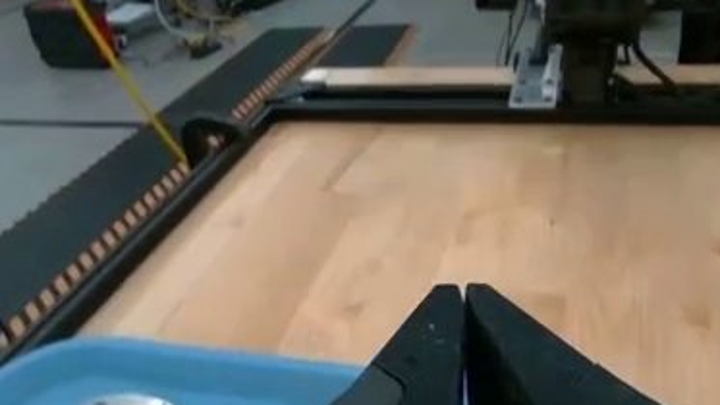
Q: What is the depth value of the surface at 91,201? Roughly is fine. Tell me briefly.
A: Its depth is about 252 cm.
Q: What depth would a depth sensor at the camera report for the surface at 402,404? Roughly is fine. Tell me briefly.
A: I'd say 6 cm.
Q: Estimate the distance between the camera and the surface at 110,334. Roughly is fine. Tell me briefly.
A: Looks like 47 cm.
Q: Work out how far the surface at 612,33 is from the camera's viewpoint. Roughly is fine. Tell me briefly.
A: Its depth is about 61 cm.
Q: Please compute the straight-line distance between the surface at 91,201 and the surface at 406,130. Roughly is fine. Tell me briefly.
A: That's roughly 212 cm.
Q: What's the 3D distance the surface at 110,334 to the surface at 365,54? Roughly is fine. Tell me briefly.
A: About 327 cm apart.
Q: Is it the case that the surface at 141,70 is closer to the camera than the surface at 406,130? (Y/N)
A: N.
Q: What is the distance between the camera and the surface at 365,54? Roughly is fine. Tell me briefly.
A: The depth is 359 cm.
